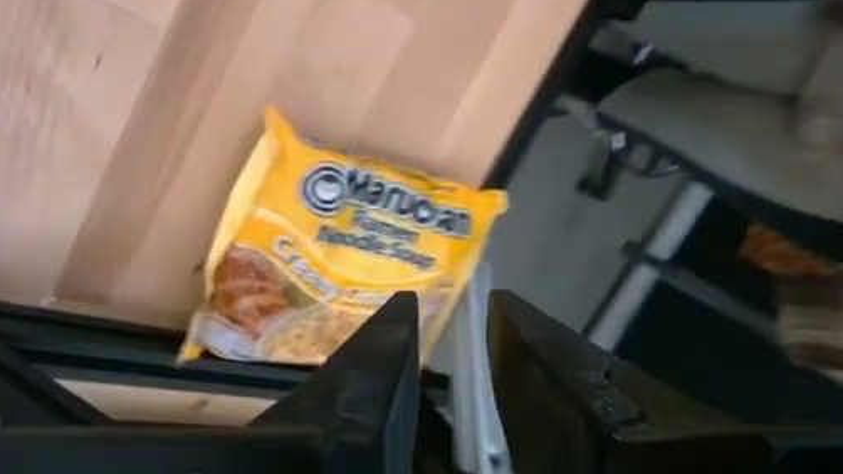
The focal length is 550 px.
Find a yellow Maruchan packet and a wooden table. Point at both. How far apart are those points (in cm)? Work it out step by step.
Yellow Maruchan packet: at (341, 251), depth ≈ 24.7 cm
Wooden table: at (66, 66), depth ≈ 19.2 cm
Difference across the image ≈ 11.5 cm
Depth difference = 24.7 − 19.2 = 5.5 cm
Straight-line distance = √(difference across the image² + depth difference²) = √(11.5² + 5.5²) = 12.7 cm
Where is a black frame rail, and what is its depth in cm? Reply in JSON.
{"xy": [15, 335], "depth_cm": 20.5}
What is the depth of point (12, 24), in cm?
17.9
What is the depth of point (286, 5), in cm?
22.0
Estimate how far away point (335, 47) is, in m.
0.238
